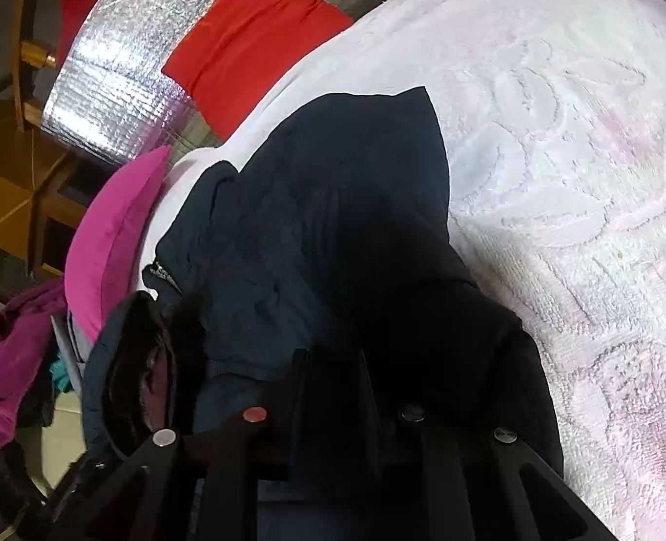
how far is pixel [436, 148] from pixel [96, 316] in real life
(in inches) Roughly is fine. Answer in JSON.
Answer:
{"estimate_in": 23}
Does pixel [436, 148] fall at a range of less than 8 inches from the camera? Answer in JSON.
Answer:
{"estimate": true}
What depth does the camera see pixel [242, 26] at? (in inches) Roughly is fine. Answer in JSON.
Answer:
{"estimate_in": 19}
Can you see whether pixel [400, 73] or pixel [294, 293] is farther from the camera? Answer in JSON.
Answer:
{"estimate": "pixel [400, 73]"}
